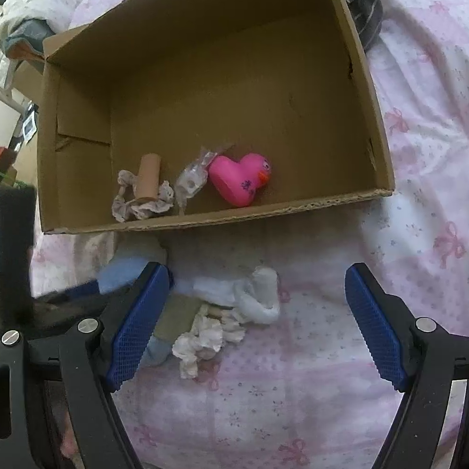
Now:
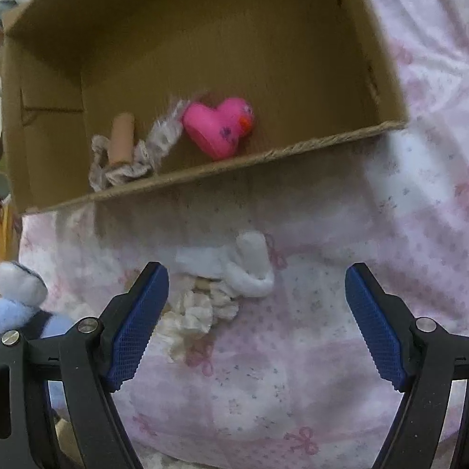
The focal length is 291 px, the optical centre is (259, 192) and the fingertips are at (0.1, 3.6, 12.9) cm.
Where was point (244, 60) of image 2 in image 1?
[265, 120]
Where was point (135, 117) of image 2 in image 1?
[162, 158]
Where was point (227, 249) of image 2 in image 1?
[241, 282]
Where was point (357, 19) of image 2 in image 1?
[363, 97]
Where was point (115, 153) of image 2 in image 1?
[142, 189]
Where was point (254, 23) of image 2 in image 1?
[277, 86]
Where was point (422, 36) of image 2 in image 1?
[419, 105]
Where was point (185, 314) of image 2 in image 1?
[199, 335]
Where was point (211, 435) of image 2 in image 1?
[210, 445]
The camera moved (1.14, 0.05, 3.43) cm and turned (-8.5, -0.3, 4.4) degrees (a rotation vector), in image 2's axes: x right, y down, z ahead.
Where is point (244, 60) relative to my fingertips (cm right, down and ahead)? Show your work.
In image 1: (265, 120)
Lens distortion: too large to triangulate
Estimated depth: about 20.2 cm
Right of the camera: about -1.1 cm
Down from the camera: about -9.9 cm
Offset = (right, down, depth) - fingertips = (-1.1, -9.9, 20.2) - (0.1, 3.6, 12.9) = (-1.2, -13.5, 7.3) cm
Between the fingers? no
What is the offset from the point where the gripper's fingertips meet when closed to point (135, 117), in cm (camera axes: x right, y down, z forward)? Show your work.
In image 1: (162, 158)
Lens distortion: too large to triangulate
Estimated depth: about 24.1 cm
Right of the camera: about -11.2 cm
Down from the camera: about -6.8 cm
Offset = (right, down, depth) - fingertips = (-11.2, -6.8, 24.1) - (0.1, 3.6, 12.9) = (-11.3, -10.4, 11.2) cm
Between the fingers? no
